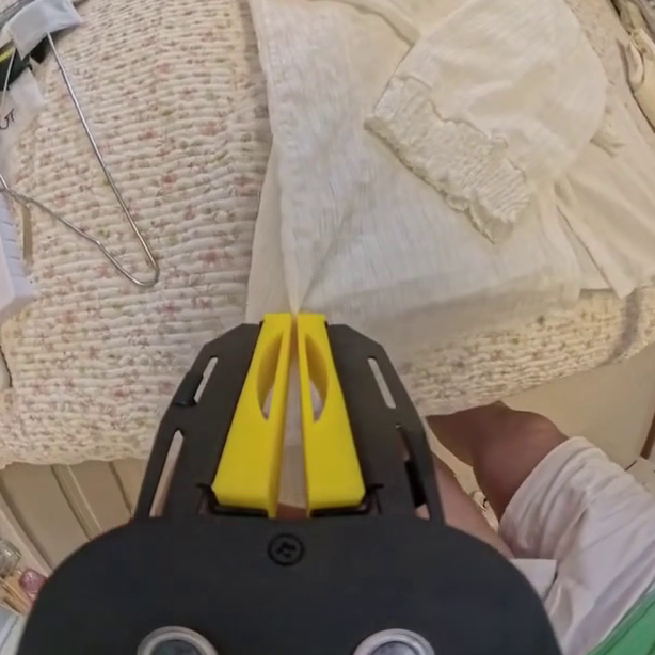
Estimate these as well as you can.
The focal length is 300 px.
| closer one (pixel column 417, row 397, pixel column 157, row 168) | pixel column 157, row 168 |
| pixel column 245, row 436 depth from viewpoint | 73 millimetres |
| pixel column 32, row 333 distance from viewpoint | 218 millimetres |
